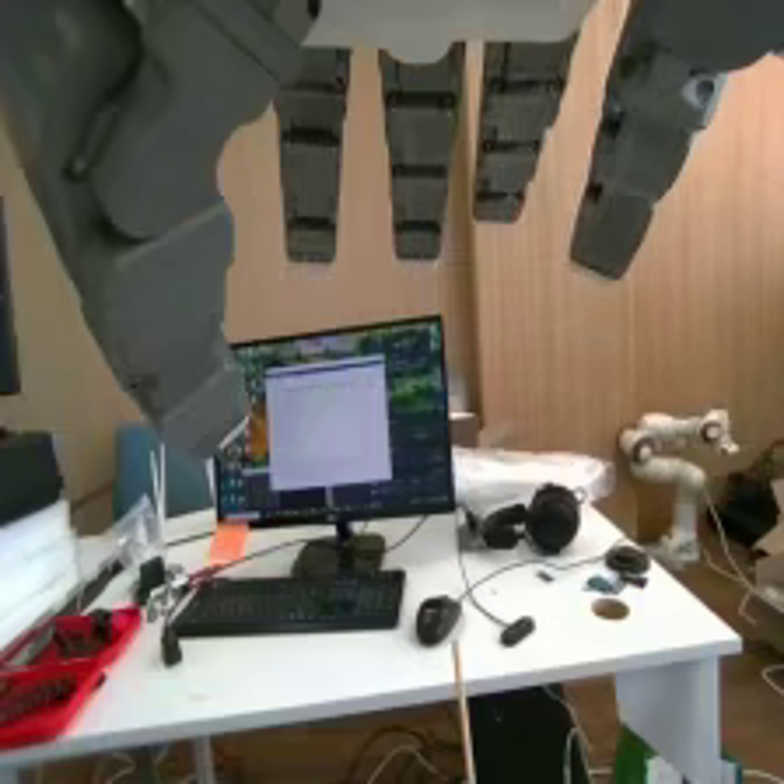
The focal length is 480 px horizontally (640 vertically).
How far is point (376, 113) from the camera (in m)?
2.567
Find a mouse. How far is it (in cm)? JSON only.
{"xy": [435, 617], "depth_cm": 81.4}
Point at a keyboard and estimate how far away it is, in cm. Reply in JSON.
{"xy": [348, 603], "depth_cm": 92.0}
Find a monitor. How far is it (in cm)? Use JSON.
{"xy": [344, 428], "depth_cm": 106.2}
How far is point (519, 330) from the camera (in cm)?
255.7
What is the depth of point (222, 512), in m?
1.087
